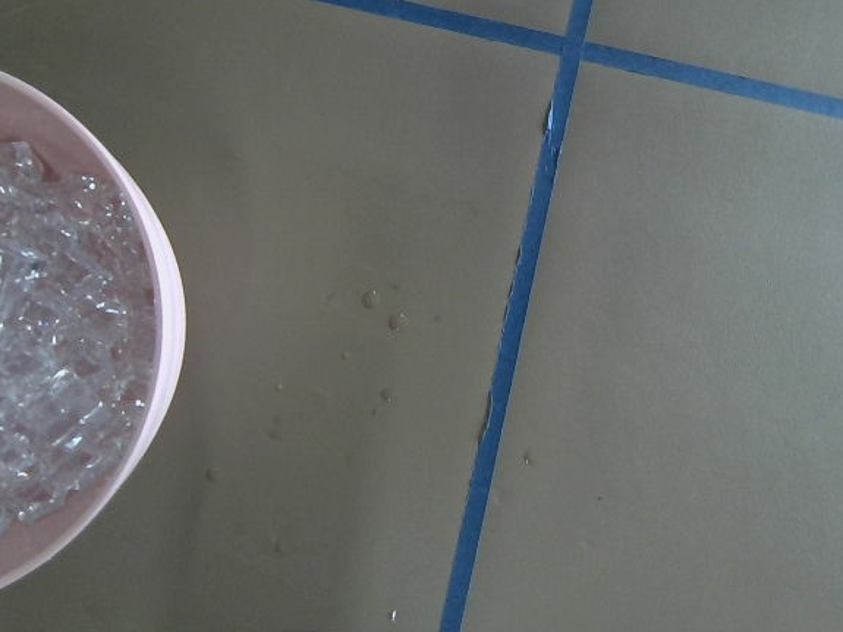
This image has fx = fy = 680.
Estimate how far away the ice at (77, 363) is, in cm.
29.2
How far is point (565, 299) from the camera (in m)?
0.343
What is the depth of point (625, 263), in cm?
34.5
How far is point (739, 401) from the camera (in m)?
0.345
